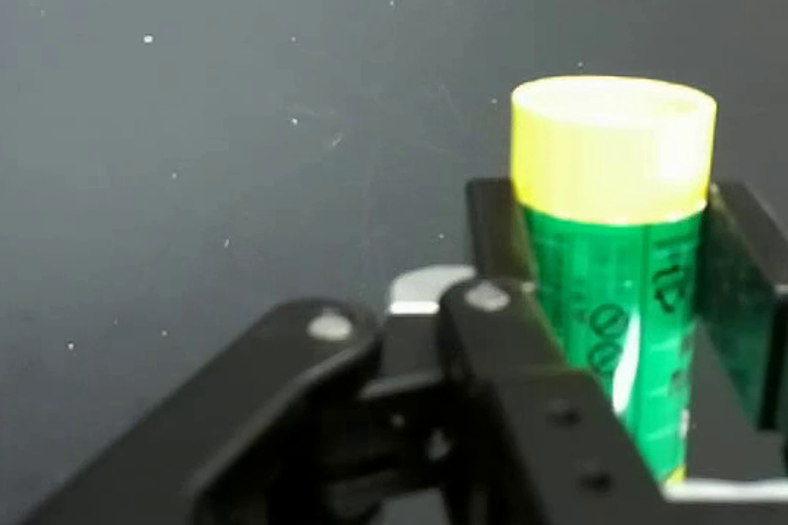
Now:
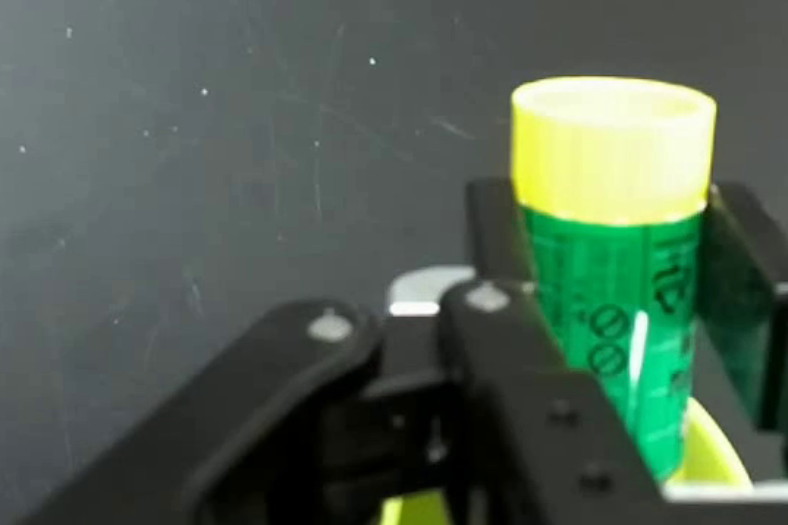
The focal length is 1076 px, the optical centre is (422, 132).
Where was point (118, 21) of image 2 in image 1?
[266, 241]
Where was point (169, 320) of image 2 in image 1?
hidden
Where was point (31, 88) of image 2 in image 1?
[185, 285]
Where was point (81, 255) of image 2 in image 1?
hidden
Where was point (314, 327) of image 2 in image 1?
on the gripper
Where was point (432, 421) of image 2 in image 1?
on the gripper
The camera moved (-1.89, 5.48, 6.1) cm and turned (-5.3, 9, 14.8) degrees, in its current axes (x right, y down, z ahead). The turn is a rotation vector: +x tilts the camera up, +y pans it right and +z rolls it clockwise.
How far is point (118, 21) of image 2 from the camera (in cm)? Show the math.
In image 1: (266, 241)
Lens distortion: small
Without the rotation = (266, 241) rotated by (5.3, -9, -14.8) degrees = (113, 203)
Parallax in y = 203 - 21 = 182 px
Pixels from centre = 203 - 132 = 71 px
Depth = (focal length * move down - pixels from centre * move ahead) / parallax = (1076 * 5.48 - 71 * 6.1) / 182 = (5896.48 - 433.1) / 182 = 5463.38 / 182 = 30.0 cm
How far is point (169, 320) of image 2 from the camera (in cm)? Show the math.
In image 1: hidden, so can't triangulate
Depth ~ 27.3 cm
